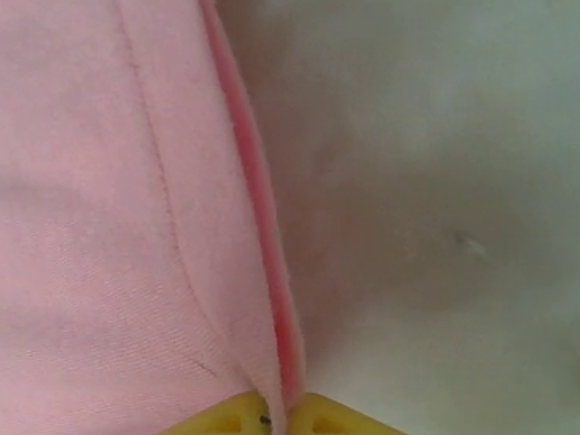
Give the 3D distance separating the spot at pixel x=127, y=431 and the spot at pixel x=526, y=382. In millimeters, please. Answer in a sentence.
My estimate is 86 mm.
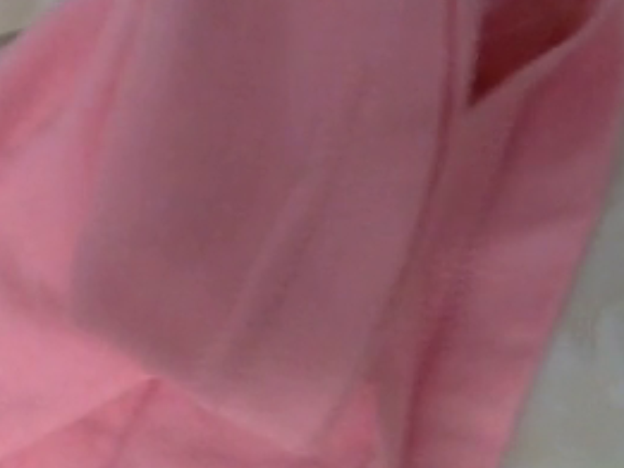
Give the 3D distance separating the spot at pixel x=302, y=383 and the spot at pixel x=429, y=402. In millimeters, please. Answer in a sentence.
My estimate is 28 mm.
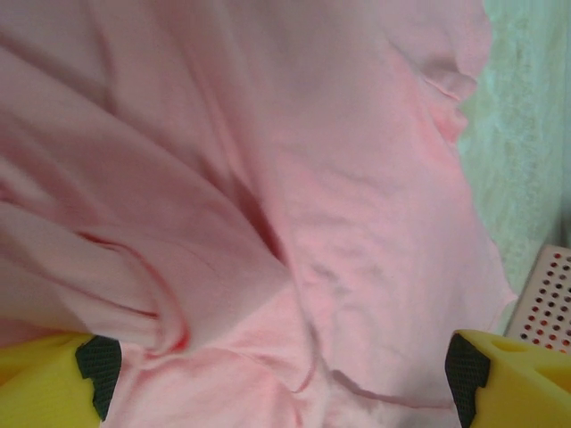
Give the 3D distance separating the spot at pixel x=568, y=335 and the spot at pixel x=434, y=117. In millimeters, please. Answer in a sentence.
My estimate is 445 mm.
